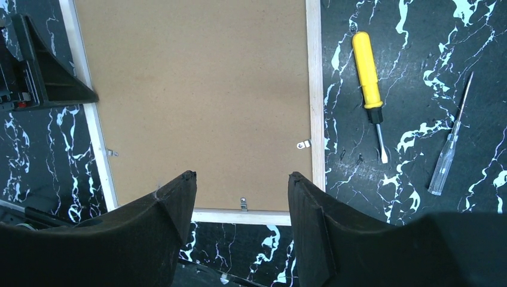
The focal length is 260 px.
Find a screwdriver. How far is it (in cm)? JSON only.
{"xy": [366, 63], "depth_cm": 27.5}
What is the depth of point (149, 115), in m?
0.36
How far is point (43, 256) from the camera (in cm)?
4.4
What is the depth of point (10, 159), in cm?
46.3
